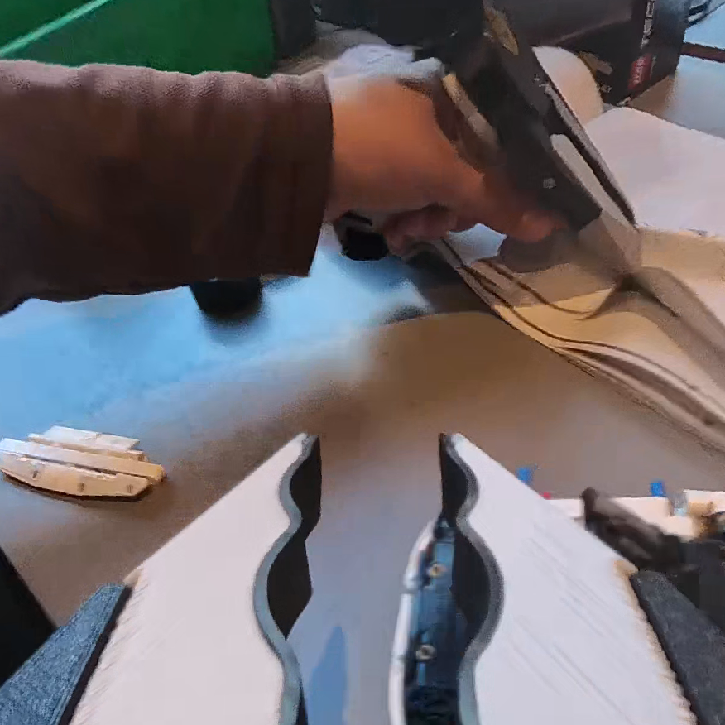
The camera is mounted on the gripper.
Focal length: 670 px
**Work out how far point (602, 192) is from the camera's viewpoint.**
35.3 centimeters.

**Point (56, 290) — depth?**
31.8 centimeters.

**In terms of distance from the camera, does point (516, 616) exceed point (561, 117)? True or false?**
False.

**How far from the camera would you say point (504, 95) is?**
30.3 centimeters.

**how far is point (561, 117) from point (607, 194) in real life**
4.4 centimeters.

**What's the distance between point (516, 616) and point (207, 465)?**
27.4 centimeters.

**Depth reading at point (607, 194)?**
36.4 centimeters.

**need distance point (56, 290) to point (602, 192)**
26.3 centimeters.

